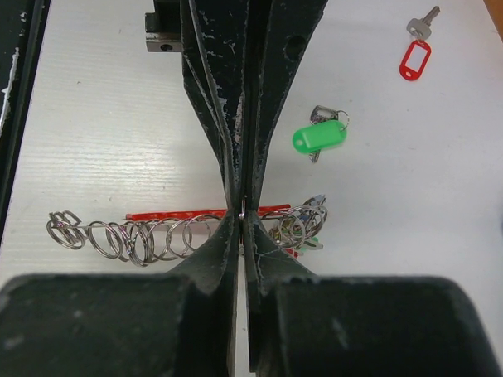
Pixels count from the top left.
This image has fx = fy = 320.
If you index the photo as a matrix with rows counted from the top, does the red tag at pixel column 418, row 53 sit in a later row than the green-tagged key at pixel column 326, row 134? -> No
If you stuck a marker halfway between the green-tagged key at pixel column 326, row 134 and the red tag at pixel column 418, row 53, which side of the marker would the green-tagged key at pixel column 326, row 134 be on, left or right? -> Left
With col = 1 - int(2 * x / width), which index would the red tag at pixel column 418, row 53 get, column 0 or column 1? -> Column 0
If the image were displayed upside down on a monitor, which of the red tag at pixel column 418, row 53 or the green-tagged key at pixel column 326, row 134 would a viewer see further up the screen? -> The green-tagged key
